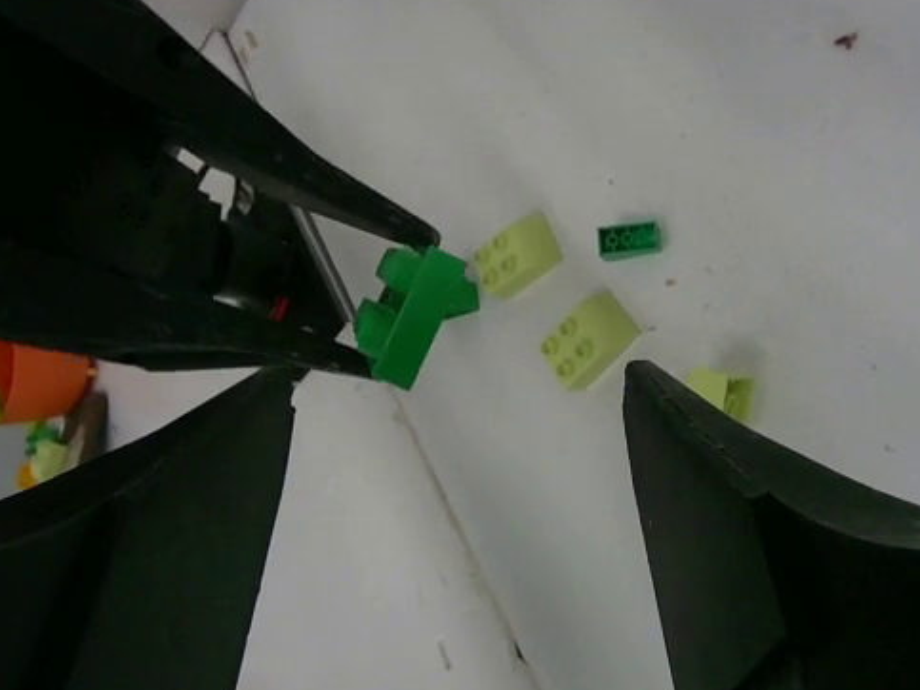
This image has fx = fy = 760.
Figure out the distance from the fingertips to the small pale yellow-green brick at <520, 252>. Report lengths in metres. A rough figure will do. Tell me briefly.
The gap is 0.30 m.
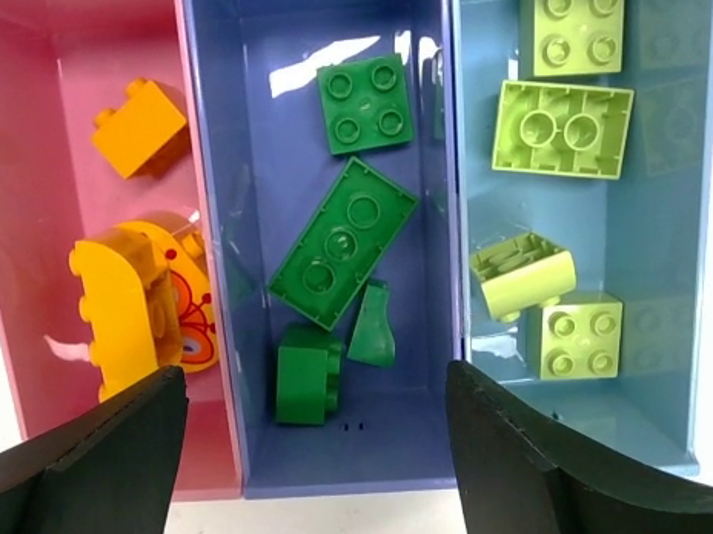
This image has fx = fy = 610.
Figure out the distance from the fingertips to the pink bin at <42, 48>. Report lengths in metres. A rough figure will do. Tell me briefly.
The gap is 0.17 m.
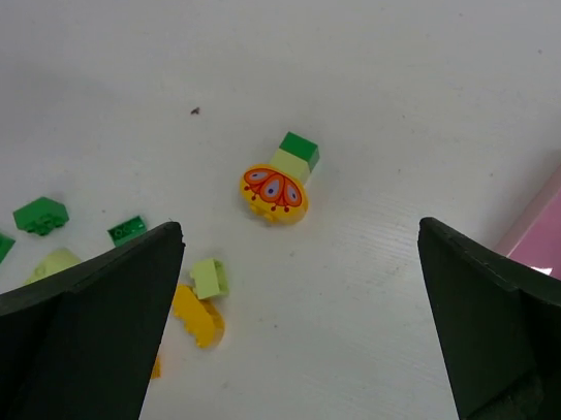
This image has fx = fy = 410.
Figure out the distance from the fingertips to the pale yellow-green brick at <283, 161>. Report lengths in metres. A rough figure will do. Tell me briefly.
The gap is 0.23 m.
